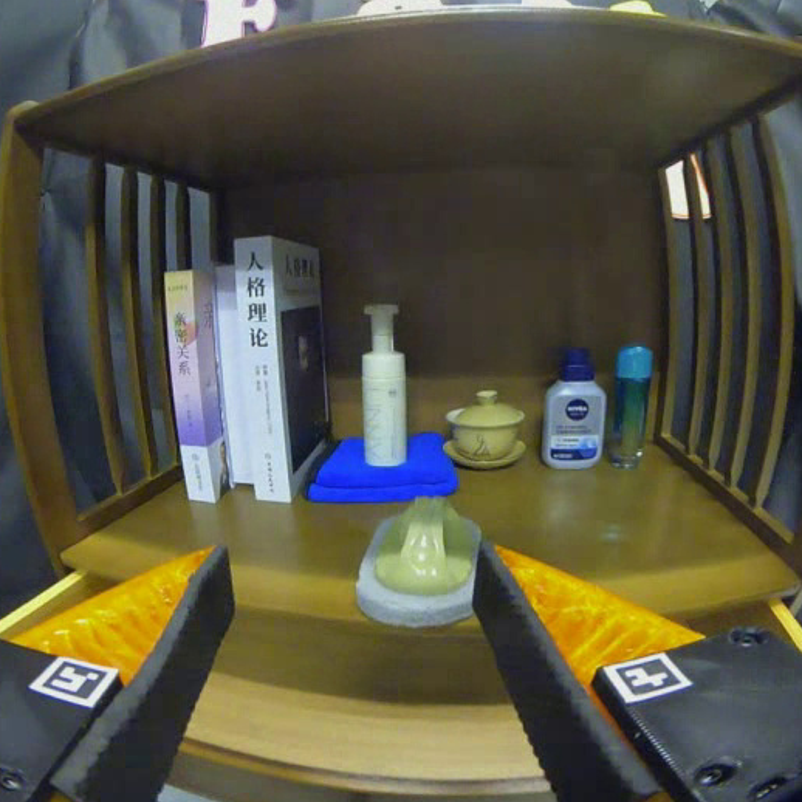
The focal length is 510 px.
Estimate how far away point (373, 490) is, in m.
0.436
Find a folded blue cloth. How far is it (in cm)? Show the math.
Pixel: (380, 474)
Edges: (315, 474), (452, 463)
Span in the image = √((452 − 315)² + (474 − 463)²) = 137 px
Real span ≈ 12.7 cm
Distance = focal length × real span ÷ span in the image = 510 × 12.7 ÷ 137 = 47.3 cm
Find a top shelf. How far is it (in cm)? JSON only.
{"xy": [426, 79], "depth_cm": 30.9}
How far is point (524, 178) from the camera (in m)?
0.534
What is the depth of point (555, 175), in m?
0.526
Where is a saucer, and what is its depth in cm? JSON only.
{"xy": [490, 463], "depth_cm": 48.5}
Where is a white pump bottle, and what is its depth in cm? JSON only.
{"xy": [383, 389], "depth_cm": 49.5}
